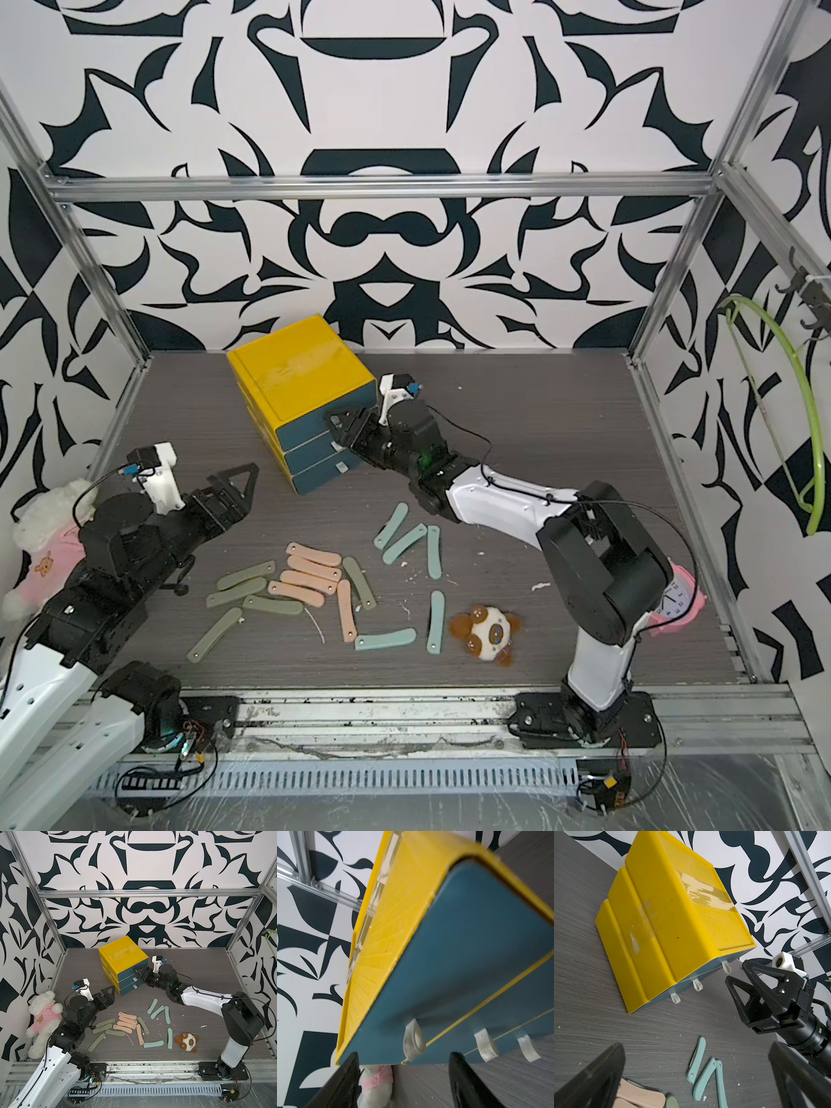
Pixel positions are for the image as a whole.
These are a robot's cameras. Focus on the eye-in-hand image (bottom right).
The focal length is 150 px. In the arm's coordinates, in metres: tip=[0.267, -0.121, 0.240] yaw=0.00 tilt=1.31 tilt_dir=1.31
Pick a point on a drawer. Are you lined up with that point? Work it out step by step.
Drawer: pixel (672, 926)
Spot straight below the gripper: (585, 1087)
Gap right in the picture ~ -0.010 m (measured parallel to the ground, though from here the point appears right of the landing spot)
Gap up in the picture ~ 0.144 m
Picture right, in the arm's axes = (cos(yaw), sin(yaw)) = (cos(0.00), sin(0.00)) = (1.000, 0.000)
Picture up, in the arm's axes = (-sin(yaw), cos(yaw)) = (0.000, 1.000)
Move = gap right * picture right + gap up * picture up = -0.010 * (1.000, 0.000) + 0.144 * (0.000, 1.000) = (-0.010, 0.144) m
Target = tip + move = (0.267, -0.121) + (-0.010, 0.144) = (0.257, 0.023) m
Length of the move = sqrt((-0.010)**2 + 0.144**2) = 0.144 m
Lined up (within 0.02 m)? 0.144 >= 0.02, so no
